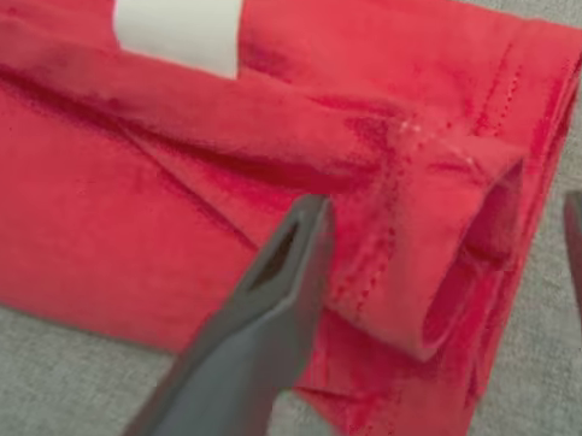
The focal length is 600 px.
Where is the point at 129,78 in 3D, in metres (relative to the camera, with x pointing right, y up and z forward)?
(-0.033, 0.030, 0.133)

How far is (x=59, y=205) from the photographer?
0.476 ft

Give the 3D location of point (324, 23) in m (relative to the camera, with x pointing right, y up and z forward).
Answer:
(0.008, 0.050, 0.149)

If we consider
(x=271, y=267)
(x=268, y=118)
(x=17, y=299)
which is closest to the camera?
(x=271, y=267)

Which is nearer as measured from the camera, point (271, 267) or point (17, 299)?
point (271, 267)

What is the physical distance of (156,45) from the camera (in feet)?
0.401

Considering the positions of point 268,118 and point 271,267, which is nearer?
point 271,267

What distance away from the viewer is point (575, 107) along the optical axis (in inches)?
5.71

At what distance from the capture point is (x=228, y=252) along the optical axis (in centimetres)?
13.3

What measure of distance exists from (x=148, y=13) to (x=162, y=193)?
41 millimetres

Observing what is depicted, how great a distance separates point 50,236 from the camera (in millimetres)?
144

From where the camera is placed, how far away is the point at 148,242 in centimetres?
13.8

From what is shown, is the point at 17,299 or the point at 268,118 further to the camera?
the point at 17,299

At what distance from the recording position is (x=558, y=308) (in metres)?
0.123

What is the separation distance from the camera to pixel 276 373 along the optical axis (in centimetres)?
8.3

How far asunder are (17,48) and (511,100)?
11.3 cm

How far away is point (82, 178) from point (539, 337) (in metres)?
0.107

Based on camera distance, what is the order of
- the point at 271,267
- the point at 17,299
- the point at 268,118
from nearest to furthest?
the point at 271,267 → the point at 268,118 → the point at 17,299

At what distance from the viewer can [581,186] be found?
134mm

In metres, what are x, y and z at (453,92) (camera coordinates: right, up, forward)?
(0.037, 0.029, 0.131)

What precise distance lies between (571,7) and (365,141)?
0.309 ft

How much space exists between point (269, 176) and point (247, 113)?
0.014 m
